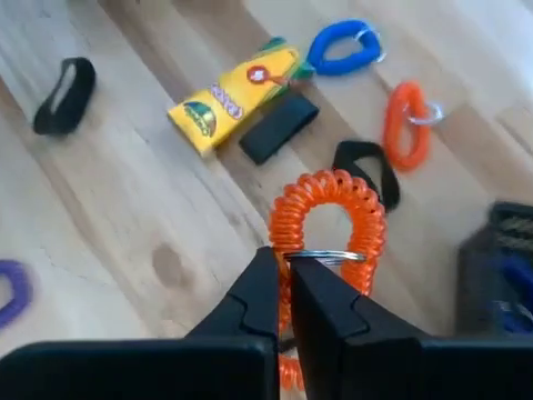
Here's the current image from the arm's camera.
### How much jaw opening does the black clip @ [279, 125] require in centimeters? Round it. Answer in a sentence.
That'd be about 2 cm.

### In the real world, how long is the black clip @ [279, 125] in centimeters? Round it. Answer in a sentence.
That's around 5 cm.

### I'd like the distance from the camera to the black clip @ [279, 125]. In centimeters, please. Round it. Answer in a sentence.
It's roughly 23 cm from the lens.

### How far does the black clip @ [279, 125] sit from the yellow crayon packet @ [227, 98] in centimeters? Round it. Tell me briefly.
Best guess: 4 cm.

